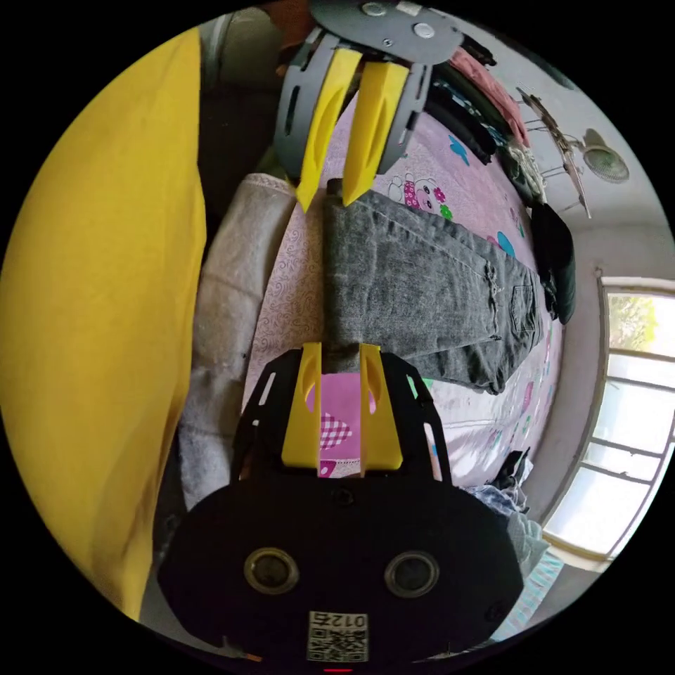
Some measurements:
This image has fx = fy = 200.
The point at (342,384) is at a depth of 21 cm.
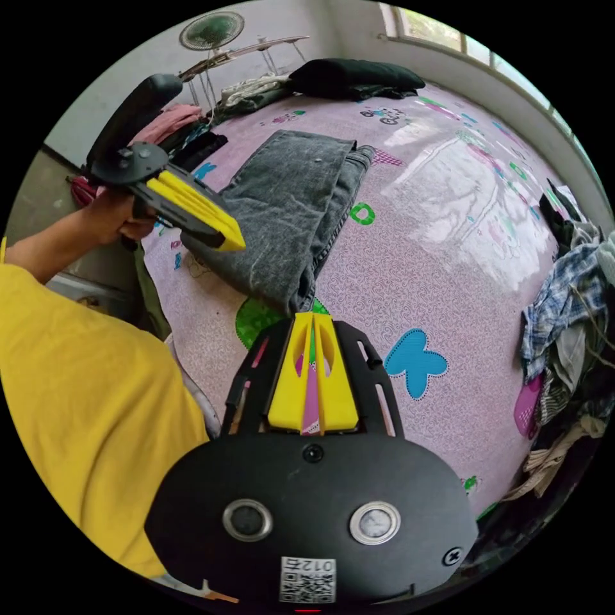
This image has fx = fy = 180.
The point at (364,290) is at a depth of 25 cm.
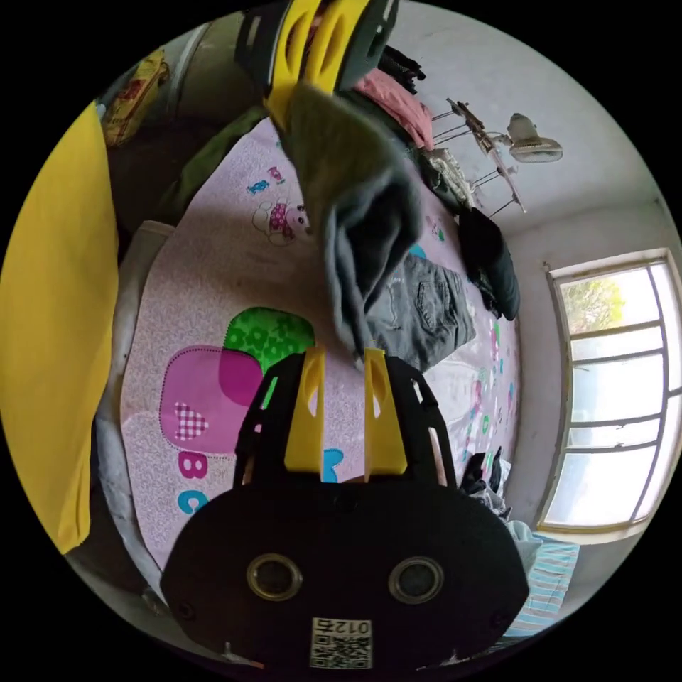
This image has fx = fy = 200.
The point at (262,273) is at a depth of 27 cm.
